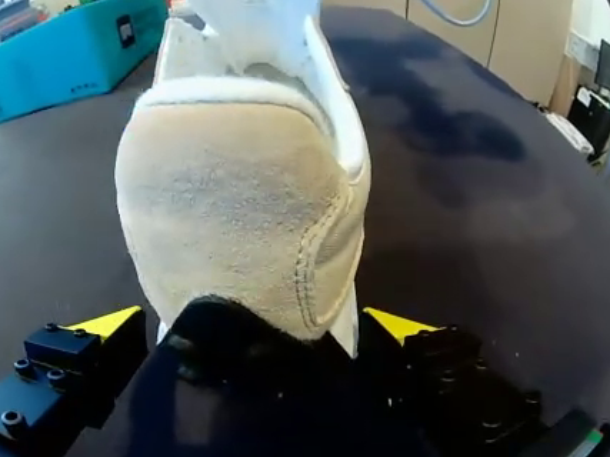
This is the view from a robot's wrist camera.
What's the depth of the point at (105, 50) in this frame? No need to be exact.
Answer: 0.30 metres
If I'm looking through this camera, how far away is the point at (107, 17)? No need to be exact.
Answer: 0.28 metres
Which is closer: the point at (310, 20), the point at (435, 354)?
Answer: the point at (435, 354)
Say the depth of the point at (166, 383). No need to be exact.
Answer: 0.12 metres
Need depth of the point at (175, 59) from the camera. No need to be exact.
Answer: 0.11 metres
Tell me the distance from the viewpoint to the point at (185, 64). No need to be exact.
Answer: 0.12 metres
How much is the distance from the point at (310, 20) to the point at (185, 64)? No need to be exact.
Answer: 0.07 metres
